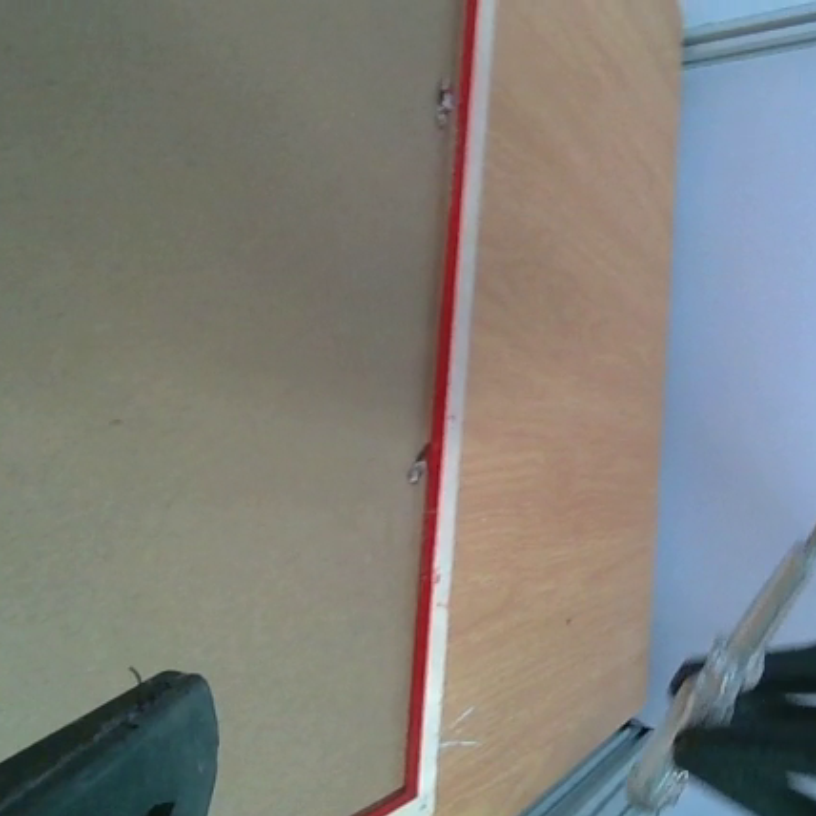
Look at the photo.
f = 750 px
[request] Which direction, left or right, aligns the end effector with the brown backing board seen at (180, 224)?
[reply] That's left.
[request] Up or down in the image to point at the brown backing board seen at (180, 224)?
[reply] Up, toward the brown backing board seen at (180, 224).
